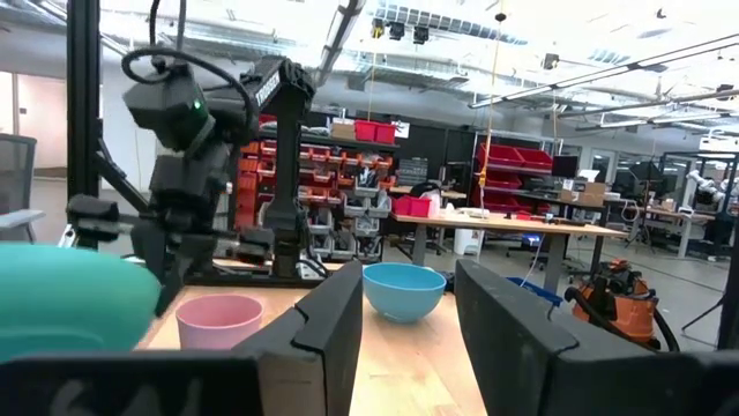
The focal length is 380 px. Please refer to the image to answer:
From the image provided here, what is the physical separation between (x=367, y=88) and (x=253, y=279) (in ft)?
14.944

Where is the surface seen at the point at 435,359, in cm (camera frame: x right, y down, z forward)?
(9.3, 21.5, 53.3)

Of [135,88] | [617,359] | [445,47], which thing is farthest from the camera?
[445,47]

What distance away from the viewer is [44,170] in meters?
3.687

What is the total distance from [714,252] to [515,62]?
11.676 ft

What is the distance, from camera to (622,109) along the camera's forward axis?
4854 millimetres

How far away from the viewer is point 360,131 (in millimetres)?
2278

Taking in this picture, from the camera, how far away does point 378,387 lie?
453 millimetres

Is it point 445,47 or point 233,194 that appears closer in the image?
point 233,194

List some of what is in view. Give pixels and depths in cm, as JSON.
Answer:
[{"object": "table", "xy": [398, 364], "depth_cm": 51.2}]

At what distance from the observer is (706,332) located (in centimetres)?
268.2

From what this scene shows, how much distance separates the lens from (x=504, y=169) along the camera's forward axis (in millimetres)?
3703

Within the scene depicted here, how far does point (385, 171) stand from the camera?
7.489ft

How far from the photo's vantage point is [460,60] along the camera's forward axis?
4.640 m

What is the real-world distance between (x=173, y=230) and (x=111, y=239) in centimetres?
7.0

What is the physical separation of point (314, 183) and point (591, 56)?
3.949 metres

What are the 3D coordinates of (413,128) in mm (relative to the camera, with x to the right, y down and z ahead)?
(515, -980, 4515)

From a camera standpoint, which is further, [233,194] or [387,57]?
[387,57]
